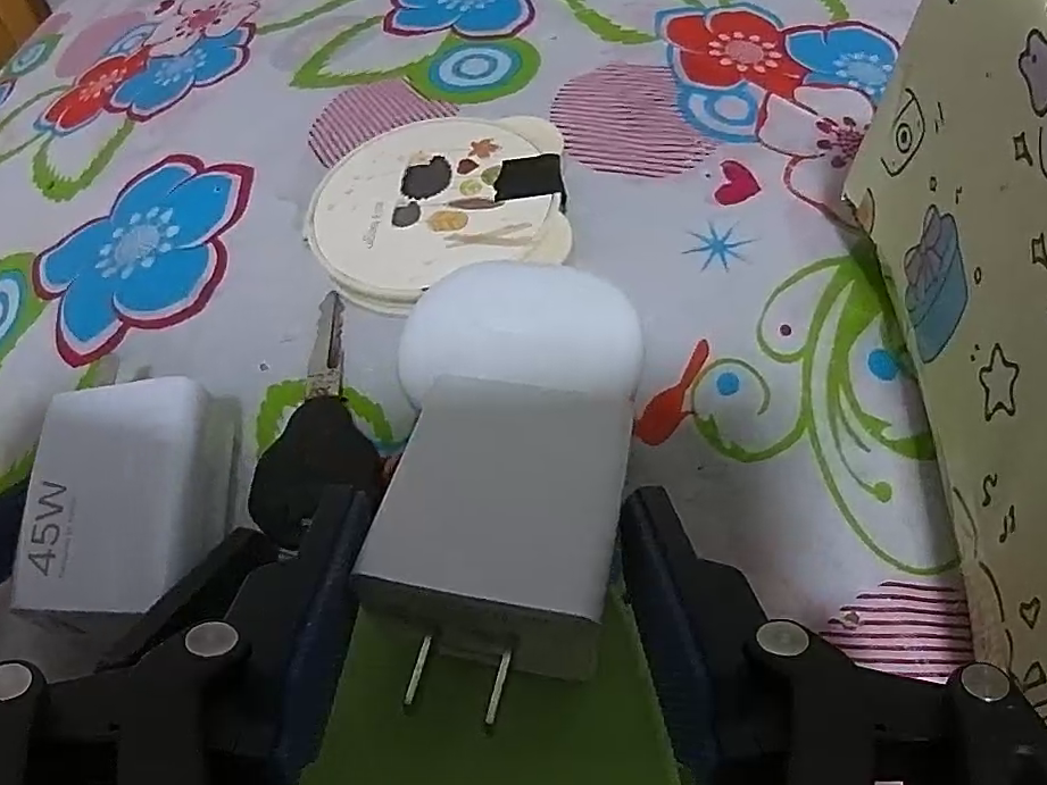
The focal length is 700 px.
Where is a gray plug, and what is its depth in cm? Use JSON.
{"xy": [501, 517], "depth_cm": 10.7}
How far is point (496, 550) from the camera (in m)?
0.103
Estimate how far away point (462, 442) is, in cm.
11.8
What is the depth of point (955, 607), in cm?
11.6
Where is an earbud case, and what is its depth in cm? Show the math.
Position in the image: (518, 335)
Opposite edges: (400, 338), (639, 324)
Size in pixels = √((639 − 400)² + (338 − 324)²) = 239 px
Physical size ≈ 5.3 cm
Depth = focal length × physical size ÷ size in pixels = 700 × 5.3 ÷ 239 = 15.5 cm
